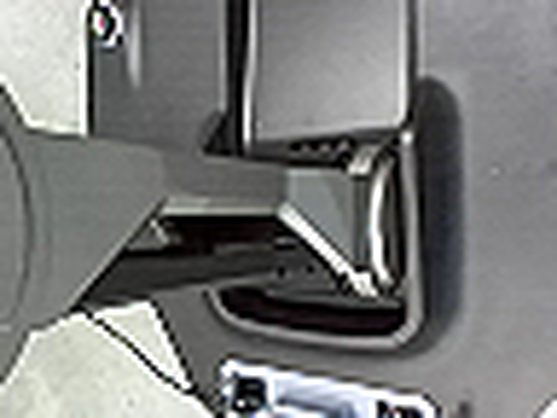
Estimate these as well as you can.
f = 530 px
farther one between the spot at pixel (x=304, y=316) and the spot at pixel (x=530, y=78) ... the spot at pixel (x=304, y=316)
depth at the spot at pixel (x=536, y=153) ... 41.3 cm
depth of the spot at pixel (x=281, y=136) ... 55.9 cm
the spot at pixel (x=519, y=357) range from camera ... 41.7 cm
distance the spot at pixel (x=519, y=357) to the spot at pixel (x=304, y=316) ... 18.1 cm
the spot at pixel (x=362, y=258) distance from viewpoint ... 40.4 cm
the spot at pixel (x=37, y=217) depth from viewpoint ... 17.4 cm
